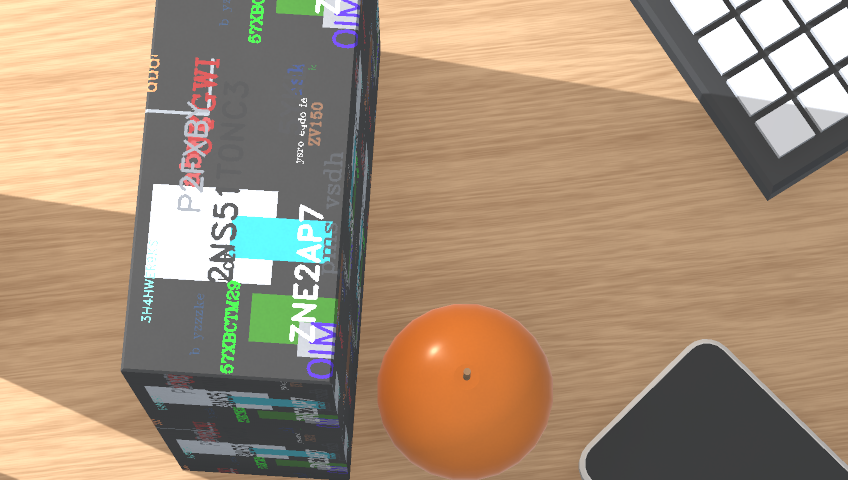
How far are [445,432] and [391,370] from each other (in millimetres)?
31

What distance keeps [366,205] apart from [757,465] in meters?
0.17

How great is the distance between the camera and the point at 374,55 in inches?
34.51

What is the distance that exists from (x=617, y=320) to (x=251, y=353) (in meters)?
0.24

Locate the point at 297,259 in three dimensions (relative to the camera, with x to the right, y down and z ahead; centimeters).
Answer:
(-3.7, 0.6, 71.6)

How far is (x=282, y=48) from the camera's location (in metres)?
0.73

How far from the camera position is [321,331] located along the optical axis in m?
0.71

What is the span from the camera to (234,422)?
78.5 cm

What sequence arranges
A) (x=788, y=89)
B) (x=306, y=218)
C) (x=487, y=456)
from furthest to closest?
(x=788, y=89) > (x=487, y=456) > (x=306, y=218)

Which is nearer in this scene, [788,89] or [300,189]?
[300,189]

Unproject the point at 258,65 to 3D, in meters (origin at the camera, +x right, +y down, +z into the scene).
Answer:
(-0.049, -0.052, 0.730)

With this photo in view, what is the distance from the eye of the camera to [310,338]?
0.71 m

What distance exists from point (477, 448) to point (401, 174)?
0.12 meters

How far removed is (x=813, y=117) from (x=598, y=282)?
0.330 feet

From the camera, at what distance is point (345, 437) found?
83.3 cm

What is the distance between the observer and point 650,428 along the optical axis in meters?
0.90

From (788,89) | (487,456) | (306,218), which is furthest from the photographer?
(788,89)

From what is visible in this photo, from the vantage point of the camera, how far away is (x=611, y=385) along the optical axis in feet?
2.98

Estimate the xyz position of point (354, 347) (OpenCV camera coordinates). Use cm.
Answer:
(-2.4, 3.8, 86.3)

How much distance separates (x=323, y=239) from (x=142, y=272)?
0.05 m

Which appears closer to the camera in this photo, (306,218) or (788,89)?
(306,218)

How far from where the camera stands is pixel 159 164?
2.371ft

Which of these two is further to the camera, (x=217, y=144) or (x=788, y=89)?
(x=788, y=89)
